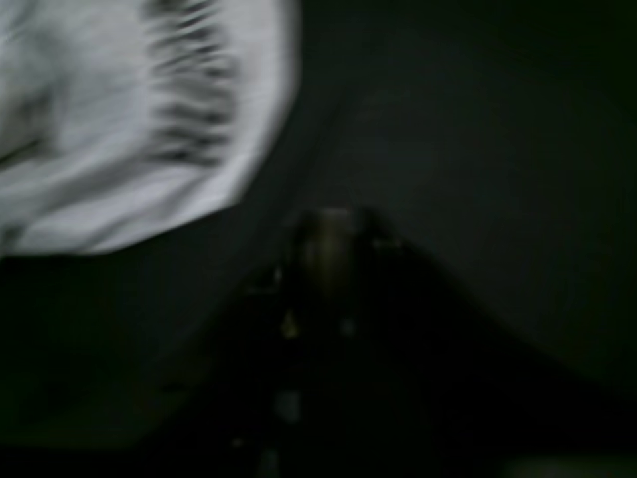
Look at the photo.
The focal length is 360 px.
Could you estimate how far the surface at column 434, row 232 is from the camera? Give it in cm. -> around 22.4cm
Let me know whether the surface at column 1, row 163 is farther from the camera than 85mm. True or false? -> true
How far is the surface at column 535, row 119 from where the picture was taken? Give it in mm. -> around 248mm
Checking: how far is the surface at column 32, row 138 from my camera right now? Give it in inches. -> around 7.7in
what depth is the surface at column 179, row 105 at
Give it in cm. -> around 19.8cm
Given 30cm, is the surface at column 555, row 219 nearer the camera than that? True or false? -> true
